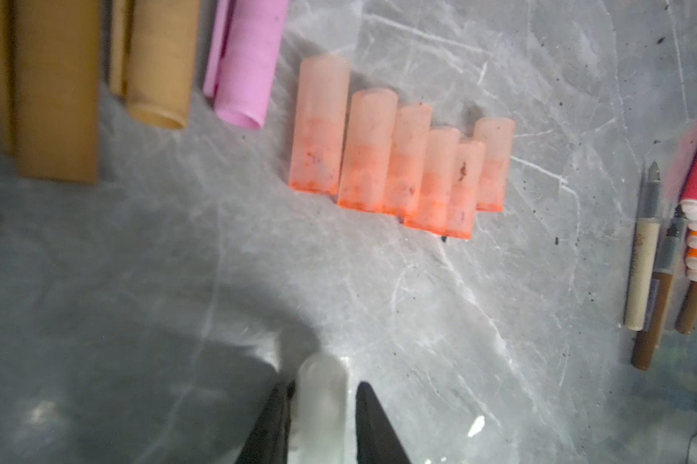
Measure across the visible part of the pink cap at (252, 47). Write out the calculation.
Actual size ≈ 1.7 cm
Edge pixels: (211, 38), (279, 53)
Size in the image = √((279 - 211)² + (53 - 38)²) = 70 px
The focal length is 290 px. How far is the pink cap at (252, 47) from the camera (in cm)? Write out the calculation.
Depth = focal length · actual size / size in the image = 290 · 1.7 / 70 = 7.0 cm
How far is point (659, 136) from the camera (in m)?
0.238
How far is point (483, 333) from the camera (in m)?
0.146
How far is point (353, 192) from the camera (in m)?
0.092
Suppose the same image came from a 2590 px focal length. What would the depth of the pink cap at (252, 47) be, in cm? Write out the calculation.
Depth = focal length · actual size / size in the image = 2590 · 1.7 / 70 = 62.9 cm
